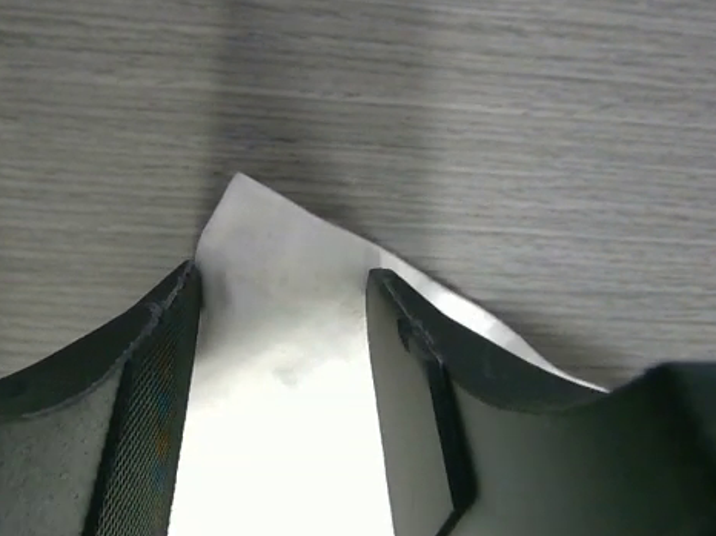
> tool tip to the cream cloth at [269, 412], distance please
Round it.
4 cm
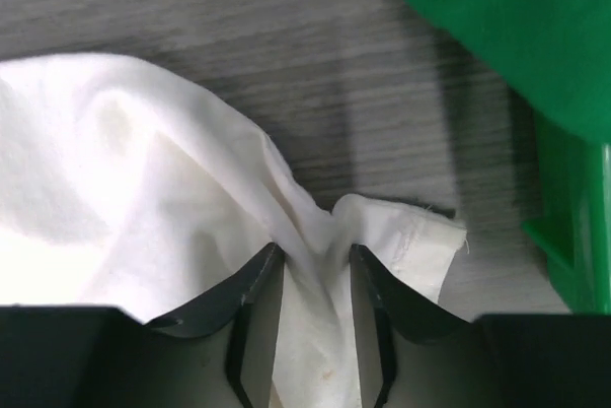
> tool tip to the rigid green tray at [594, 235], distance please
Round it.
9 cm
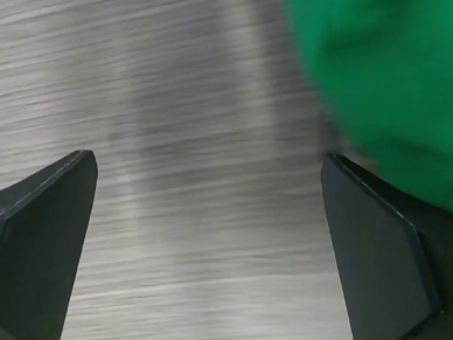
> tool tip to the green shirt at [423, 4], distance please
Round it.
8 cm
